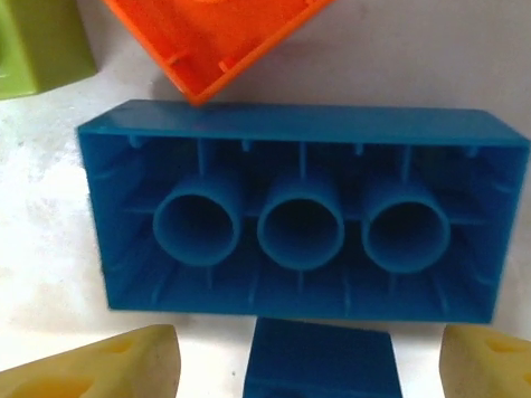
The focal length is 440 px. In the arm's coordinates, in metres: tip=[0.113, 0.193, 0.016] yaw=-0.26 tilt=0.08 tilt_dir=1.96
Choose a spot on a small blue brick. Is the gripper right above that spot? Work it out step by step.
Small blue brick: at (321, 383)
Where the gripper would land: (310, 346)
Error right in the image ≈ 0.002 m
Error up in the image ≈ -0.001 m
Image right, in the arm's axes = (cos(yaw), sin(yaw)) = (cos(-0.26), sin(-0.26)) = (0.966, -0.257)
Image up, in the arm's axes = (-sin(yaw), cos(yaw)) = (0.257, 0.966)
Move = error right * image right + error up * image up = 0.002 * (0.966, -0.257) + (-0.001) * (0.257, 0.966) = (0.002, -0.001) m
Target = tip + move = (0.113, 0.193) + (0.002, -0.001) = (0.115, 0.192) m
Length of the move = sqrt(0.002^2 + (-0.001)^2) = 0.002 m
Lined up (within 0.02 m)? 0.002 < 0.02, so yes
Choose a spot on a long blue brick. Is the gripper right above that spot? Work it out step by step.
Long blue brick: at (302, 209)
Where the gripper would land: (310, 346)
Error right in the image ≈ -0.001 m
Error up in the image ≈ 0.034 m
Image right, in the arm's axes = (cos(yaw), sin(yaw)) = (cos(-0.26), sin(-0.26)) = (0.966, -0.257)
Image up, in the arm's axes = (-sin(yaw), cos(yaw)) = (0.257, 0.966)
Move = error right * image right + error up * image up = -0.001 * (0.966, -0.257) + 0.034 * (0.257, 0.966) = (0.008, 0.033) m
Target = tip + move = (0.113, 0.193) + (0.008, 0.033) = (0.121, 0.226) m
Length of the move = sqrt(0.008^2 + 0.033^2) = 0.034 m
Lined up (within 0.02 m)? 0.034 >= 0.02, so no
